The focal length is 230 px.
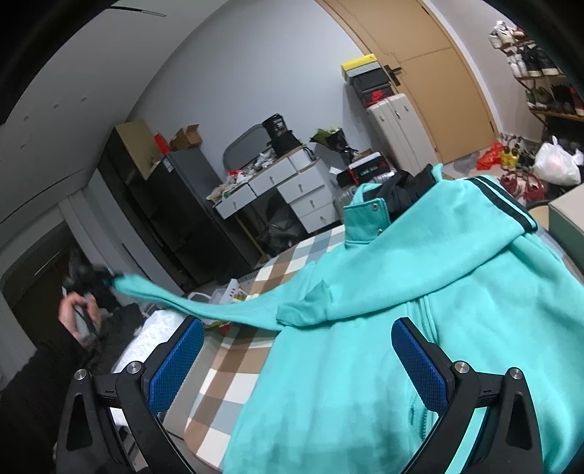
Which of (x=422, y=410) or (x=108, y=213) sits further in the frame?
(x=108, y=213)

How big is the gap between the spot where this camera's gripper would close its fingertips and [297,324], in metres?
0.250

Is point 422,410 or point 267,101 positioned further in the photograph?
point 267,101

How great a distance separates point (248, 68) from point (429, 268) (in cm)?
203.5

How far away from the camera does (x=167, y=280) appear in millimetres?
2601

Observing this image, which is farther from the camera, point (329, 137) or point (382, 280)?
point (329, 137)

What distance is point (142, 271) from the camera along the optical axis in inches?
99.74

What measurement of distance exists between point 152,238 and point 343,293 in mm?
2710

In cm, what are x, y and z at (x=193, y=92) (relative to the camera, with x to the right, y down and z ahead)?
(-99.4, -154.1, 160.2)

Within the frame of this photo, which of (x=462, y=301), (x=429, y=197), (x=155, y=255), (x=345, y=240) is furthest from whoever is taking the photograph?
(x=155, y=255)

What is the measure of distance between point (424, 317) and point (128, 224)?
3180mm

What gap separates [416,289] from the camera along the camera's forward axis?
273mm

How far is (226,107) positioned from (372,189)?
6.028 feet

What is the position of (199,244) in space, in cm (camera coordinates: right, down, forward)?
(-94.9, -7.4, 206.2)

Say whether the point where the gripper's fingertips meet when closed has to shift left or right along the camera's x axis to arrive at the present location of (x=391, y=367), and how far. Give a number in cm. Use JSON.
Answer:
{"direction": "right", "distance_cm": 9.7}

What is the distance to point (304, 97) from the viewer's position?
1482 millimetres

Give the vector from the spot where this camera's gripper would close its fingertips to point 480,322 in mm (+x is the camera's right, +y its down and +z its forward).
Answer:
(194, 38, 42)

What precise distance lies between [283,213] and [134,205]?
1.928m

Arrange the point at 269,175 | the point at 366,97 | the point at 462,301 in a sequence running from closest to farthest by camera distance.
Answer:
the point at 462,301
the point at 366,97
the point at 269,175

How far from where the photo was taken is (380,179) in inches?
45.74

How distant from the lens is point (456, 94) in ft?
3.615

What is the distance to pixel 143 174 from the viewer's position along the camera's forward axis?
1830mm

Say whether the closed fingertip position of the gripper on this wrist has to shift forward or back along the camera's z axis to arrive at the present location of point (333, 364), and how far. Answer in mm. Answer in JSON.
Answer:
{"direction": "forward", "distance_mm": 125}

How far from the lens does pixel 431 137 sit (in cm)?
139.5

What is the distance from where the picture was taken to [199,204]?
5.802 feet

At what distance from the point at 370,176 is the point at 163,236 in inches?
87.00

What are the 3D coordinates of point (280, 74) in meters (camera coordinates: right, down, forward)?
(-0.131, -1.444, 1.402)
